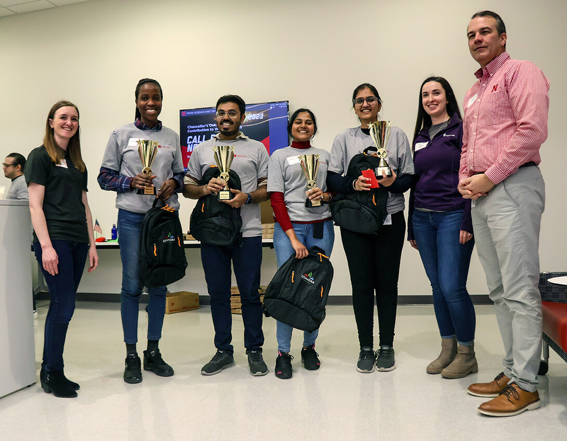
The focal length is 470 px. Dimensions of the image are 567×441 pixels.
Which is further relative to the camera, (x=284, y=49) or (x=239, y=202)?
(x=284, y=49)

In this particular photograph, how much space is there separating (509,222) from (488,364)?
1.22 metres

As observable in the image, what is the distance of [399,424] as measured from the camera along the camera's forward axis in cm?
203

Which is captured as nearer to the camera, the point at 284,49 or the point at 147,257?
the point at 147,257

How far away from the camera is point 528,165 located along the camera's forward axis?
6.70 feet

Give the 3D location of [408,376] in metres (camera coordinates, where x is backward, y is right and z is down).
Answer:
(-2.64, 0.70, 0.88)

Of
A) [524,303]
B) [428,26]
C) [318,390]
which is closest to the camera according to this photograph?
[524,303]

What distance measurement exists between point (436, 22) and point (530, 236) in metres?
3.75

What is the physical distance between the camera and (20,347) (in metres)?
2.58

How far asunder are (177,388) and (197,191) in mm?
1101

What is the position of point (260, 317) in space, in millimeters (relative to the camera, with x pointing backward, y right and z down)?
(-2842, -140, 588)

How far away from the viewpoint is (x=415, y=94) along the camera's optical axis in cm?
505

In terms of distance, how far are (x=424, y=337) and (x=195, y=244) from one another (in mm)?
2483

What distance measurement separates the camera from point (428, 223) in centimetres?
260

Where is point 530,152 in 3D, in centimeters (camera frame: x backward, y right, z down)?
(-198, 104, -29)

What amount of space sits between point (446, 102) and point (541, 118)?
740 millimetres

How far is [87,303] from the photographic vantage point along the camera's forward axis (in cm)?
574

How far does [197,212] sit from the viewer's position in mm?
2740

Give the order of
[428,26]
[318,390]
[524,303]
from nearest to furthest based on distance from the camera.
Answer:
[524,303] < [318,390] < [428,26]

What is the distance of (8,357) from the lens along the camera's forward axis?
2.51 meters

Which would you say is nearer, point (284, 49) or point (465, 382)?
point (465, 382)

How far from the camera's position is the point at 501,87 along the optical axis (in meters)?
2.08

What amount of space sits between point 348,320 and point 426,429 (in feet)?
7.86
